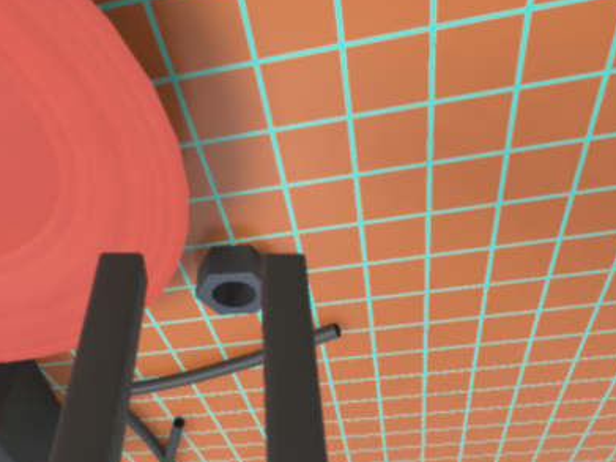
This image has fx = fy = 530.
(1) The spot at column 411, row 52 is it farther from camera than the spot at column 378, row 267? (yes/no)
Solution: no
(2) Is the nut @ column 226, row 268 set back farther from the camera than the spot at column 356, row 120? (yes/no)
Solution: yes
(3) Depth ordering question: the spot at column 345, row 10 in front of the spot at column 404, row 174 relative to the camera? (yes/no)
Solution: yes
